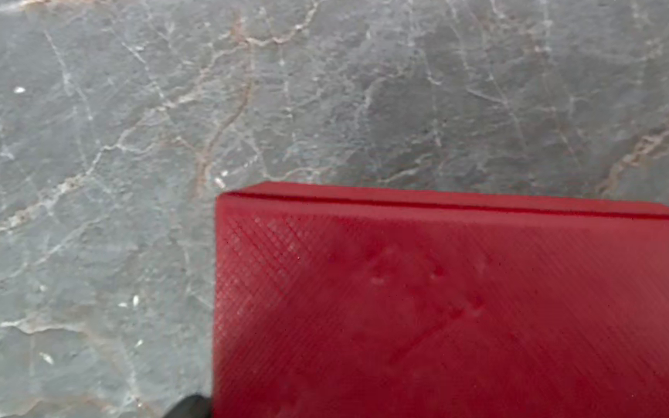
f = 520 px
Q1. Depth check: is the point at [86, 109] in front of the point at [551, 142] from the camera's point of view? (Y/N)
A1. N.

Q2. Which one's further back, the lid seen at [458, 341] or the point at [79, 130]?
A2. point at [79, 130]

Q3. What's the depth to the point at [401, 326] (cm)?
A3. 8.7

